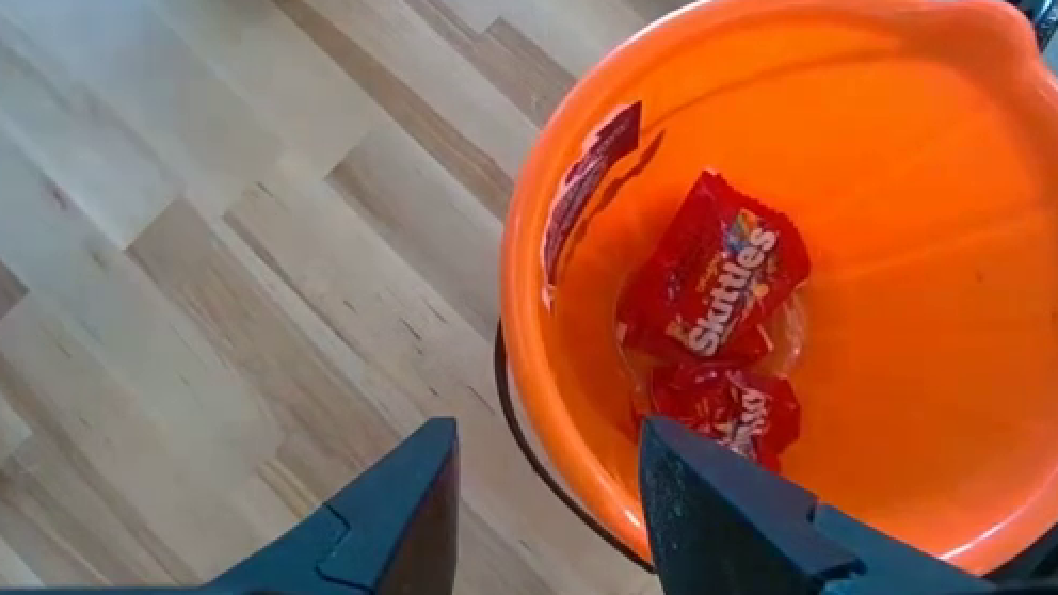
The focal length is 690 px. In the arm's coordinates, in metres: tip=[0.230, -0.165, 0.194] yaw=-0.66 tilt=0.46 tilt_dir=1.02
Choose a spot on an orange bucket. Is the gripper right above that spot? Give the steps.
Orange bucket: pixel (905, 218)
Where the gripper would land: (550, 424)
Gap right in the image: about 0.126 m
Gap up in the image: about 0.069 m
Image right, in the arm's axes = (cos(yaw), sin(yaw)) = (cos(-0.66), sin(-0.66)) = (0.790, -0.613)
Image up, in the arm's axes = (-sin(yaw), cos(yaw)) = (0.613, 0.790)
Move = gap right * image right + gap up * image up = 0.126 * (0.790, -0.613) + 0.069 * (0.613, 0.790) = (0.142, -0.023) m
New position = tip + move = (0.230, -0.165) + (0.142, -0.023) = (0.372, -0.188) m
Distance to move = sqrt(0.142^2 + (-0.023)^2) = 0.144 m
Lined up (within 0.02 m)? 0.144 >= 0.02, so no
